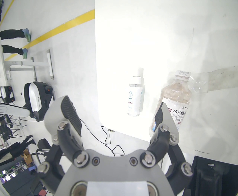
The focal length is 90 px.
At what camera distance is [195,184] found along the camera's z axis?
0.53 meters

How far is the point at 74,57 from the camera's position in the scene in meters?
1.21

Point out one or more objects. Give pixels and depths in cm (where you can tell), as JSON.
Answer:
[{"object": "small spray bottle", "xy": [134, 98], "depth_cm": 25.2}, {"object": "larger clear labelled bottle", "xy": [176, 100]}]

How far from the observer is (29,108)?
1469mm

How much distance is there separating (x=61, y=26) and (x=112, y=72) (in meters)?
1.51

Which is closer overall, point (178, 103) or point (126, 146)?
point (178, 103)

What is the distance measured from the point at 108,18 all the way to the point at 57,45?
1485mm

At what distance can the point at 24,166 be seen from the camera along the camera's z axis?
3.88 metres

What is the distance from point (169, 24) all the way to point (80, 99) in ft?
4.28

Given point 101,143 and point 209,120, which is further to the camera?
point 101,143

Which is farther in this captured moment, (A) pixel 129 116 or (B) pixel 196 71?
(A) pixel 129 116

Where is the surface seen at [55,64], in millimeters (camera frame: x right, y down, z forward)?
(-986, -560, 1416)

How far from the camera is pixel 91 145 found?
4.682 feet

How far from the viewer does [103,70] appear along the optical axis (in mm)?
319

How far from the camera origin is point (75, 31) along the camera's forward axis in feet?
3.62

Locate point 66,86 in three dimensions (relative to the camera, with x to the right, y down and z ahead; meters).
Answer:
(-0.788, -0.201, 1.402)

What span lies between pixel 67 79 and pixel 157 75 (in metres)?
1.44

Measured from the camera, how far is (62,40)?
48.69 inches
